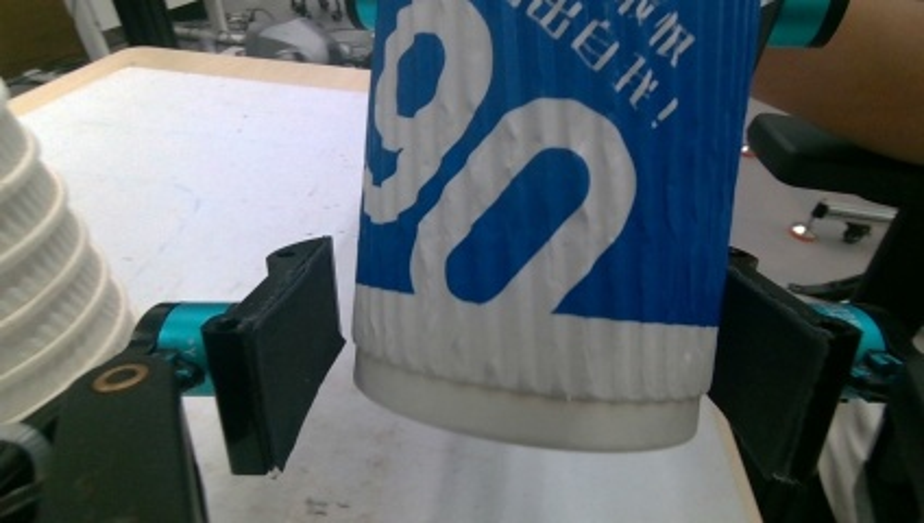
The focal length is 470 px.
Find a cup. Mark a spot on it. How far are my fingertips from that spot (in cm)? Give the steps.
Where the fingertips would meet: pixel (502, 292), depth ~ 11.4 cm
Cup: pixel (556, 105), depth ~ 6.5 cm
Ahead = object depth - fingertip depth = 6.5 - 11.4 = -4.9 cm
Right of the fingertips ~ 0.4 cm
Down from the fingertips ~ -2.9 cm
Distance = sqrt(ahead**2 + right**2 + down**2) = sqrt((-4.9)**2 + 0.4**2 + (-2.9)**2) = 5.7 cm
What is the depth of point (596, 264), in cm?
6.9
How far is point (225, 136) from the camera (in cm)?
38.1
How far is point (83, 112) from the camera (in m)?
0.396
